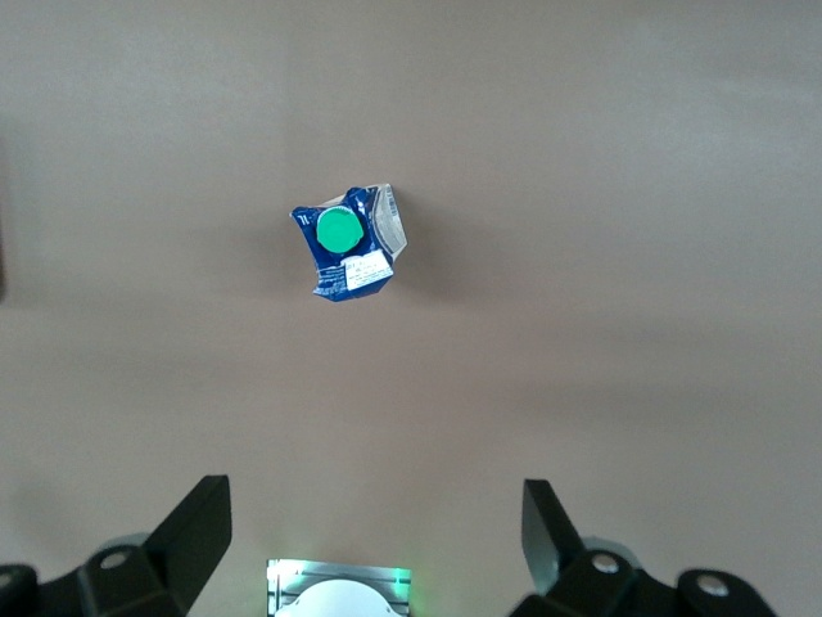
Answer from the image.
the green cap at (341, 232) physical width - 3.3 cm
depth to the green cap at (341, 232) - 36.2 cm
